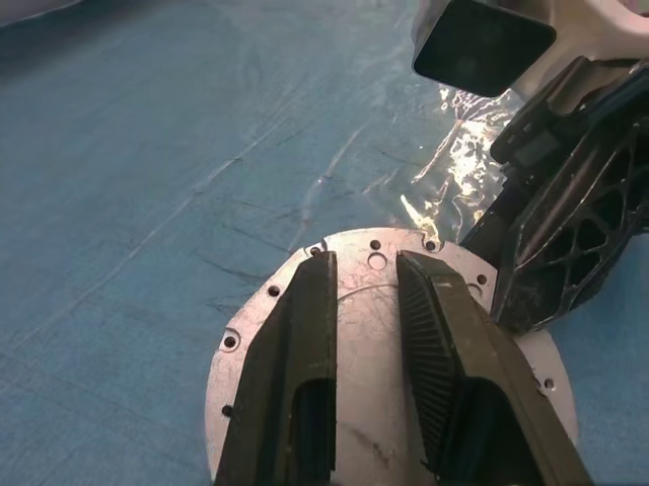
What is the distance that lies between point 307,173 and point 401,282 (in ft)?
0.472

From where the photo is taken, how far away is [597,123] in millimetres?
112

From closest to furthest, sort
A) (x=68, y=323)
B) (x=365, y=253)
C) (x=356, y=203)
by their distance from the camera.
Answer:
1. (x=365, y=253)
2. (x=68, y=323)
3. (x=356, y=203)

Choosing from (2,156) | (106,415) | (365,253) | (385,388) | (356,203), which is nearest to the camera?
(385,388)

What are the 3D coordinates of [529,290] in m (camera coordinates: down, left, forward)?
(0.013, -0.055, 0.105)

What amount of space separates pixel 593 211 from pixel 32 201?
0.900 feet

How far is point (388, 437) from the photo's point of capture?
9.0 cm

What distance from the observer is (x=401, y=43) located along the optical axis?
0.357 meters

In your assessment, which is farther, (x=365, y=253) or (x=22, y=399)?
(x=22, y=399)

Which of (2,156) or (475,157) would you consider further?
(2,156)

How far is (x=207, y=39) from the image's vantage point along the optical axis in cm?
38.7

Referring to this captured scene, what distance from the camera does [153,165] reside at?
24.9 centimetres

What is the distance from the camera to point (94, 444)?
13.5 centimetres

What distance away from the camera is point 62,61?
0.372 m

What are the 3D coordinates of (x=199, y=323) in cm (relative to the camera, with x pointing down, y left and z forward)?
(3.5, 5.3, 16.8)

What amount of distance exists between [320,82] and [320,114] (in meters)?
0.049

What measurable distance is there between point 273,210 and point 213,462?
14.1 cm

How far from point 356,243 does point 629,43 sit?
9.8 centimetres

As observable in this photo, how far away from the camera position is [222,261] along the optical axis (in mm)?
192

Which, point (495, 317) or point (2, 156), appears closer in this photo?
point (495, 317)

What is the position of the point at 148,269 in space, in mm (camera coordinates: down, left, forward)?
(13, 84, 190)

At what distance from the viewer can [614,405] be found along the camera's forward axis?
13.4cm

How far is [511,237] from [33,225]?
0.237 m
